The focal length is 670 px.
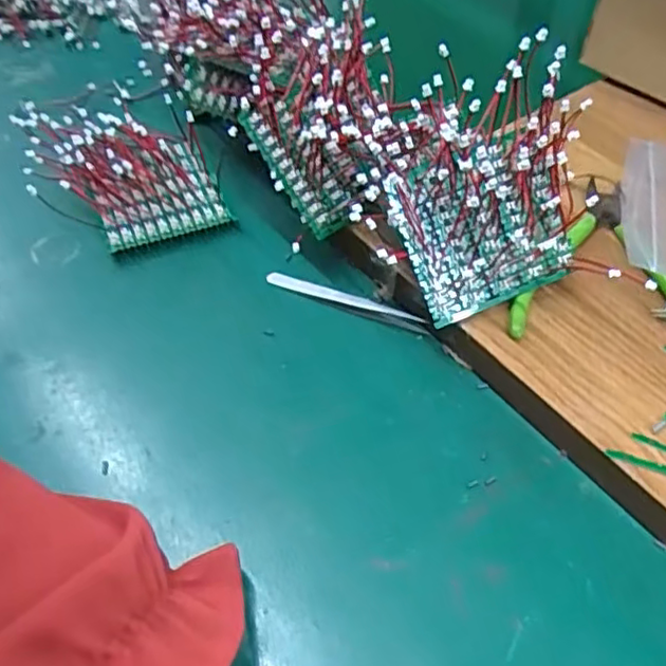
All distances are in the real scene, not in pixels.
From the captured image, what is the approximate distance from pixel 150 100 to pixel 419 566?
0.417m

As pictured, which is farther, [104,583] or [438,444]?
[438,444]

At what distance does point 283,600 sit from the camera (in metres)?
0.306

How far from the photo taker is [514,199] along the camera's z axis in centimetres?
35.7

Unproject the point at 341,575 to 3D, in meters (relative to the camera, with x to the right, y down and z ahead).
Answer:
(0.005, 0.112, 0.306)

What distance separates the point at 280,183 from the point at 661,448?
0.832ft

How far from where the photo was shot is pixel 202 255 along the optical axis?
448 mm

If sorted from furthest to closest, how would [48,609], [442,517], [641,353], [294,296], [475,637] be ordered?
1. [294,296]
2. [641,353]
3. [442,517]
4. [475,637]
5. [48,609]

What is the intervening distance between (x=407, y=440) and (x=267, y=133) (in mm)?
195

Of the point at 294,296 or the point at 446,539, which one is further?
the point at 294,296

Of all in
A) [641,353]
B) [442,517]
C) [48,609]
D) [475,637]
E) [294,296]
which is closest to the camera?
[48,609]

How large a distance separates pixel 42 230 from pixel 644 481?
38.4 cm

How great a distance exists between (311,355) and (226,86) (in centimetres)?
19.9

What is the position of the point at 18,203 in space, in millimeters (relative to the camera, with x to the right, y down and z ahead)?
(-205, -84, 463)

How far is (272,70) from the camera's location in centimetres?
43.7

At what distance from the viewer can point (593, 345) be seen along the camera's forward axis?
36.1 cm

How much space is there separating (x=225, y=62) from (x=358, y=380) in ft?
0.770

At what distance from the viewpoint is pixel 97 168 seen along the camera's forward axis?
44.6cm

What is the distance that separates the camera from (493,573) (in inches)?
11.97

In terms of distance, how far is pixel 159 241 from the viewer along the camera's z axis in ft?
1.468

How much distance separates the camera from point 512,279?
1.205 feet

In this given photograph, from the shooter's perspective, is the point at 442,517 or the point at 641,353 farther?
the point at 641,353

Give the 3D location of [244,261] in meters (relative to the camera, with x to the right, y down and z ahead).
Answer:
(-0.055, -0.045, 0.441)
